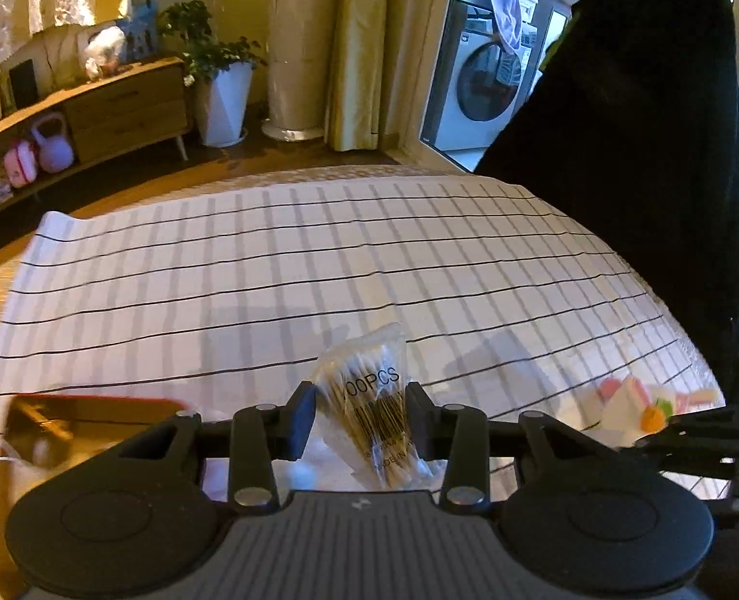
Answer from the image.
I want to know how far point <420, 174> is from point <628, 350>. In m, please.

roughly 0.408 metres

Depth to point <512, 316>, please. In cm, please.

It's about 38.0 centimetres away.

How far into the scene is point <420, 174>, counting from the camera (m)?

It's roughly 0.559 metres from the lens.

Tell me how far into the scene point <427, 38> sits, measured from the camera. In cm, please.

I'd say 116.1 centimetres.

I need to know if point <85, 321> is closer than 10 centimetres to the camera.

no

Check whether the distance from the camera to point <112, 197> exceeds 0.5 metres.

yes

